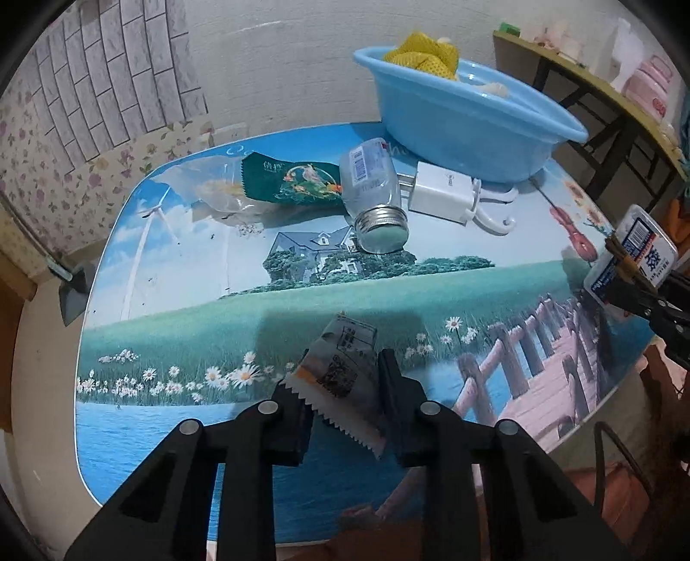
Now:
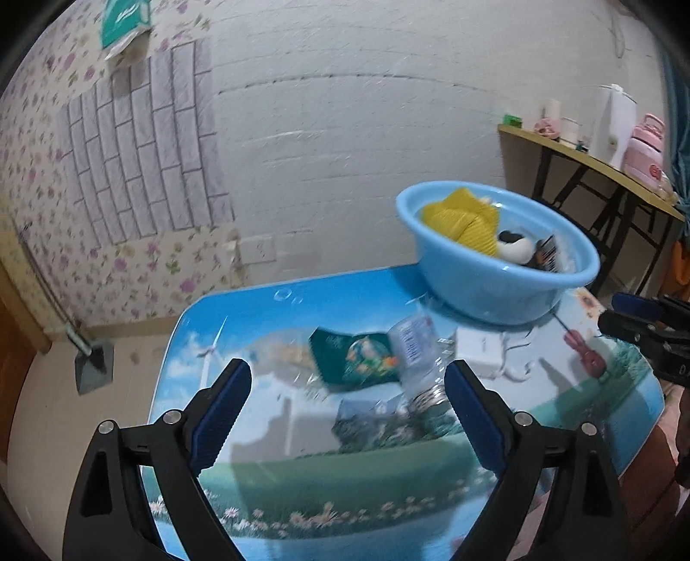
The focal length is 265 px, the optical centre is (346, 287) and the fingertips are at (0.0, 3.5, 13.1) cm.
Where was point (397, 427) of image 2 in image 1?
[341, 260]
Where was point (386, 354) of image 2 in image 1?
[331, 181]
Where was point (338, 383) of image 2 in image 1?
[269, 202]
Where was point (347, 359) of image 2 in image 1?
[284, 180]
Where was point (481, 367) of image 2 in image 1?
[445, 200]
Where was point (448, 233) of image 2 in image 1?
[403, 64]
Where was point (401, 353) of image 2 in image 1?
[348, 177]
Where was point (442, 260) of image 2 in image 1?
[399, 94]
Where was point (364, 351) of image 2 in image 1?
[305, 175]
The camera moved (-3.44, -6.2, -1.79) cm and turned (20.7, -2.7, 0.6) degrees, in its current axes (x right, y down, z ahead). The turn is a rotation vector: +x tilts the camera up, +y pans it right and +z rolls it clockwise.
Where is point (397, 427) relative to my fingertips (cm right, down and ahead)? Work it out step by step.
In image 1: (341, 260)
Lens distortion: too large to triangulate
Depth ≈ 17.7 cm
Right of the camera ≈ 3.8 cm
Down from the camera ≈ 10.5 cm
Offset = (right, down, depth) − fingertips = (3.8, 10.5, 17.7) − (0.0, 3.5, 13.1) = (3.8, 7.0, 4.6) cm
Between the fingers? no
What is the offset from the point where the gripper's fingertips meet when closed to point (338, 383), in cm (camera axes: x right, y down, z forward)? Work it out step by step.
In image 1: (269, 202)
Lens distortion: too large to triangulate
Depth ≈ 17.7 cm
Right of the camera ≈ -0.6 cm
Down from the camera ≈ 6.7 cm
Offset = (right, down, depth) − fingertips = (-0.6, 6.7, 17.7) − (0.0, 3.5, 13.1) = (-0.6, 3.2, 4.6) cm
Between the fingers? no
